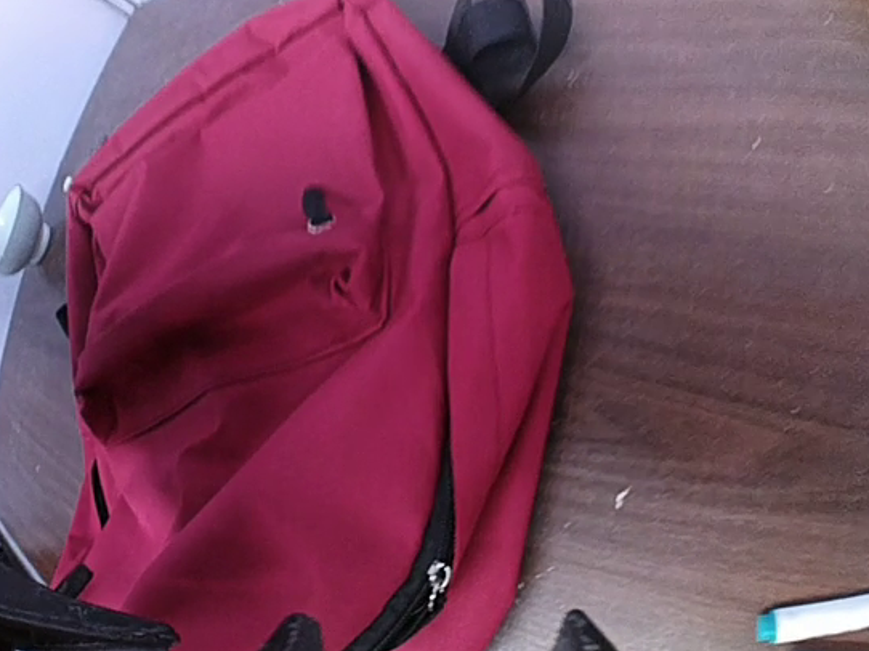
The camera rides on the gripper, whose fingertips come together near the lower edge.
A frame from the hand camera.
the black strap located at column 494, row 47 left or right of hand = right
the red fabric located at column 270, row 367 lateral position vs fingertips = 73 millimetres to the left
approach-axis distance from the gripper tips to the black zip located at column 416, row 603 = 56 millimetres
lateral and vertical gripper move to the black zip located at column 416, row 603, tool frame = 5 millimetres to the left, 57 millimetres down
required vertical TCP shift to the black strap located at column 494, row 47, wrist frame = 123 millimetres up
